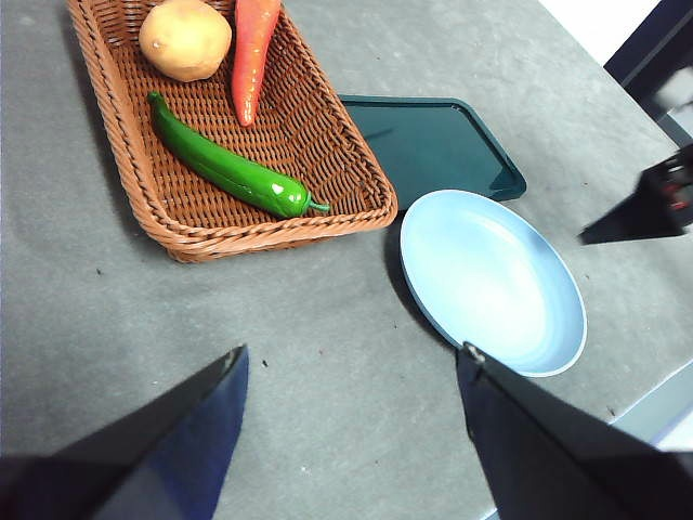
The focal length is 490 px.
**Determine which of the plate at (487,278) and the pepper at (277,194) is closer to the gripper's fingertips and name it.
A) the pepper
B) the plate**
A

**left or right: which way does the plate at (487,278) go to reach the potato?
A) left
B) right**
A

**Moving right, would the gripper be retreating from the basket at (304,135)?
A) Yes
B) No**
A

